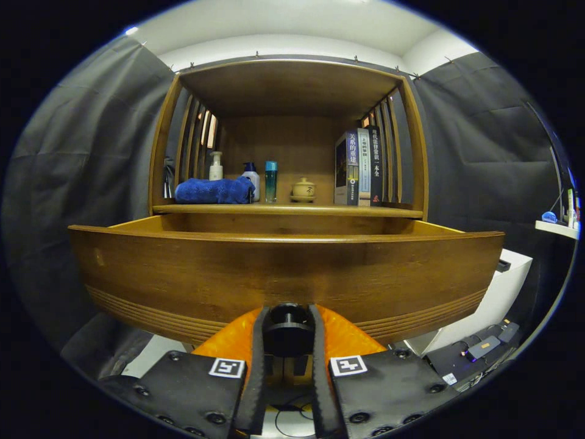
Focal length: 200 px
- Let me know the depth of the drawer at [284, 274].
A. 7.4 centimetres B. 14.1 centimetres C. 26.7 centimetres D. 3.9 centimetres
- B
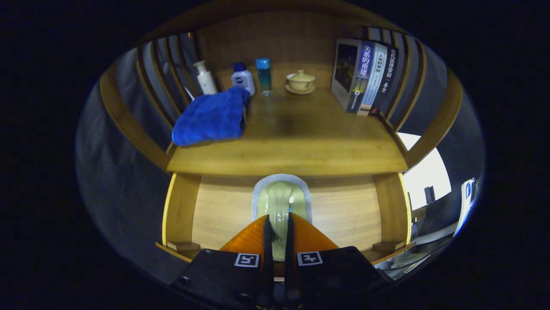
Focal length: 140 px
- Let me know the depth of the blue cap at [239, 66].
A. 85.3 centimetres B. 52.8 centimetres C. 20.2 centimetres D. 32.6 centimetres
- D
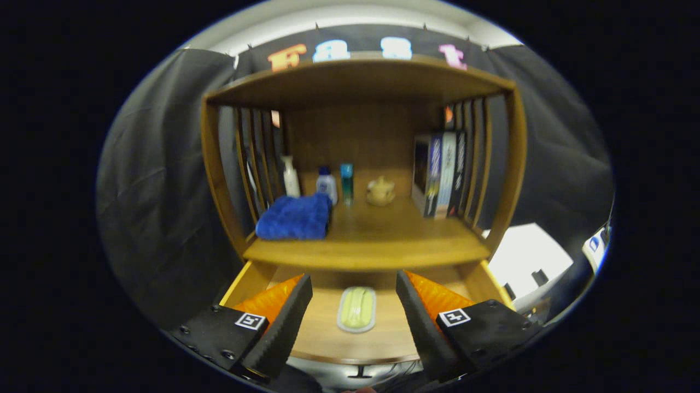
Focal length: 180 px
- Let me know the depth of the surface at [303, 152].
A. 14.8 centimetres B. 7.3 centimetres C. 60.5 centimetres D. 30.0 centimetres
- C
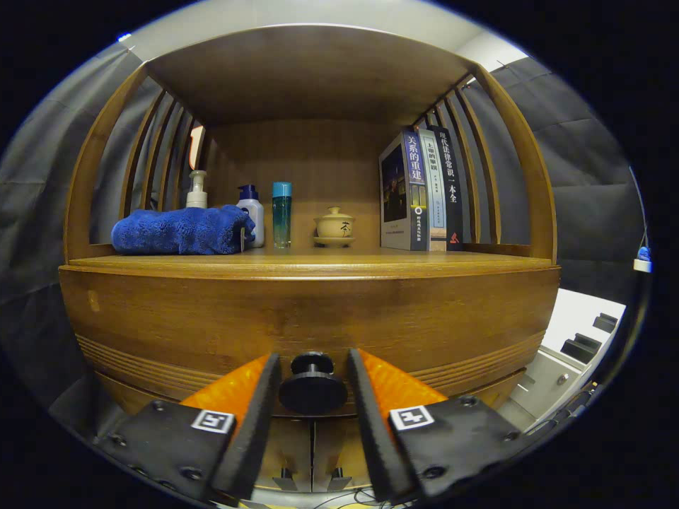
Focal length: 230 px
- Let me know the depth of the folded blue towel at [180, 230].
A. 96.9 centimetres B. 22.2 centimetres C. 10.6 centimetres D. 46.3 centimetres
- B
